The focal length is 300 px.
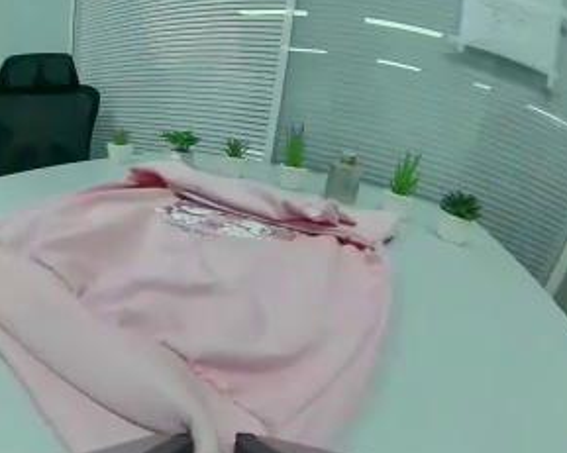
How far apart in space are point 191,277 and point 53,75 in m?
1.411

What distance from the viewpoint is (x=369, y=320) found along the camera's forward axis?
20.6 cm

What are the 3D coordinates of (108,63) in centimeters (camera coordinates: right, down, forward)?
(-76.1, -80.2, 119.8)

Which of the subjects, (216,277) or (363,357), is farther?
(216,277)

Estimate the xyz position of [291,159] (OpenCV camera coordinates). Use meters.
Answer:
(0.018, -0.142, 0.648)

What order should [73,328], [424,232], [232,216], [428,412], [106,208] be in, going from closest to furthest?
[73,328]
[428,412]
[106,208]
[232,216]
[424,232]

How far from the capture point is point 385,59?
93.5 cm

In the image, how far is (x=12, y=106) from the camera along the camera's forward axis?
95.1cm

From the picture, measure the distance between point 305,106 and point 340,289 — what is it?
92.7 cm

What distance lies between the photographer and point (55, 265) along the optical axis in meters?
0.156

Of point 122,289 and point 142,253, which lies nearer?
point 122,289

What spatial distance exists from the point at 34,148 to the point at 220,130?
0.840m

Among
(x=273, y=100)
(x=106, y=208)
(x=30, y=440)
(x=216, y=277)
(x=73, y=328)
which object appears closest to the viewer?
(x=30, y=440)

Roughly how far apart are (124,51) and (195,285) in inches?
56.48

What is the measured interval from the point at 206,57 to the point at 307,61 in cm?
37.8

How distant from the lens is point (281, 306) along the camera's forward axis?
195 mm

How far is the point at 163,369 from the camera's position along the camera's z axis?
112 millimetres

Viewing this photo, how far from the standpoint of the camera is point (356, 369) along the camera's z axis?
6.30 inches

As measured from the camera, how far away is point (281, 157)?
1.107 metres

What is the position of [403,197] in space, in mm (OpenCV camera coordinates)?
(223, -58, 564)

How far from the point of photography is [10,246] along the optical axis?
0.553ft

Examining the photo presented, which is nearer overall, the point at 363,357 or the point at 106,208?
the point at 363,357

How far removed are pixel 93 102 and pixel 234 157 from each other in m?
1.005
